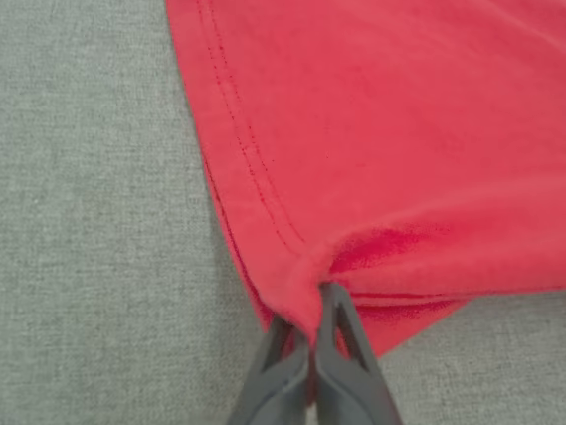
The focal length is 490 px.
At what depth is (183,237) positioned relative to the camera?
146mm

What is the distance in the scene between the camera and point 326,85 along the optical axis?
7.20 inches

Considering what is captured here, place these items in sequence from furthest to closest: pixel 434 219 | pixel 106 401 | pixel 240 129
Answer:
1. pixel 240 129
2. pixel 434 219
3. pixel 106 401

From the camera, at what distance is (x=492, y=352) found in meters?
0.14

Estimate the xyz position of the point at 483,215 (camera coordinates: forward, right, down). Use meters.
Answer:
(0.154, 0.065, 0.001)

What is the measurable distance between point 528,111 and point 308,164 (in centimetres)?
9.8

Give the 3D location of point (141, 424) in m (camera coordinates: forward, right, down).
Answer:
(0.121, -0.037, 0.055)

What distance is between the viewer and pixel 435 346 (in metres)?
0.14

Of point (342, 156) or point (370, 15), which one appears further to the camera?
point (370, 15)

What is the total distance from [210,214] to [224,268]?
0.061 ft

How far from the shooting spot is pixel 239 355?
132mm

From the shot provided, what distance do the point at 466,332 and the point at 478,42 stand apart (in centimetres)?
13.3

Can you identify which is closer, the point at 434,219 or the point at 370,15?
the point at 434,219

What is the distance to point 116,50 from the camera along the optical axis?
0.18 metres

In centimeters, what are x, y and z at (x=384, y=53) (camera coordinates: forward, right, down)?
(19.5, 4.0, -6.3)

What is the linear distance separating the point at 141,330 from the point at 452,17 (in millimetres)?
185

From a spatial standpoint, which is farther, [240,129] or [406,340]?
[240,129]

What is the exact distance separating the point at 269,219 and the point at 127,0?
0.12 meters

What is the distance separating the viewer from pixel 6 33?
18.3cm

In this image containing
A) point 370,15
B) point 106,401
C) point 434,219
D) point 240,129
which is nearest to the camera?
point 106,401

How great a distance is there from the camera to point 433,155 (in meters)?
0.17

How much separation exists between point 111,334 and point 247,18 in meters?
0.13

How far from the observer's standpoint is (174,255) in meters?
0.14
